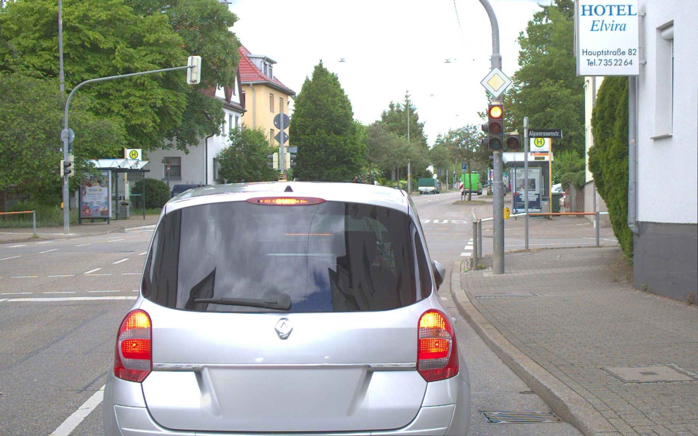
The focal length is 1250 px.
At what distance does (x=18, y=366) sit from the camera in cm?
1092

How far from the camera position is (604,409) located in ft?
27.3

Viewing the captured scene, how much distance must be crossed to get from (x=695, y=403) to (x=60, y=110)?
44.9 metres

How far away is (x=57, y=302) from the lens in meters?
17.7

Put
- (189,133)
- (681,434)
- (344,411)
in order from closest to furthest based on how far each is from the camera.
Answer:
(344,411)
(681,434)
(189,133)

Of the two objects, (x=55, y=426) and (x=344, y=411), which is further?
(x=55, y=426)

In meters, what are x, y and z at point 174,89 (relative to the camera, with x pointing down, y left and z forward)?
(-6.27, 8.76, 63.32)

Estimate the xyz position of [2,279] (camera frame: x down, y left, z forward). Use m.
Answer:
(1.21, 6.40, 23.17)

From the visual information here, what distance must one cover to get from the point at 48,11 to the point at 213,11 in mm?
9715

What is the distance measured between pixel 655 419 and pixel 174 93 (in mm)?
57437

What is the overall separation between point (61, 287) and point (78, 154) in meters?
27.3

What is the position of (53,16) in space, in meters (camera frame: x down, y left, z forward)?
(-9.97, 14.90, 63.30)

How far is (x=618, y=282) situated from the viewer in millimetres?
18704

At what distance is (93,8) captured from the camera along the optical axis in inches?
2474

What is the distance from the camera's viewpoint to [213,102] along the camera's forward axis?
230 ft

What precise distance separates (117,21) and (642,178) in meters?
52.1

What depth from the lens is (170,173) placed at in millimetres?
79679

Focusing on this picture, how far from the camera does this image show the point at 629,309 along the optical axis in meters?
14.7

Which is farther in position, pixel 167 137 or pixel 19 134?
pixel 167 137

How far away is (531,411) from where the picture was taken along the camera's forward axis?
8876mm

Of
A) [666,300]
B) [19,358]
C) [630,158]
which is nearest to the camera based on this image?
[19,358]

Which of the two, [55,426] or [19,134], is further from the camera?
[19,134]

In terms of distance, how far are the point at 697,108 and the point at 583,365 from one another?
5.67 metres
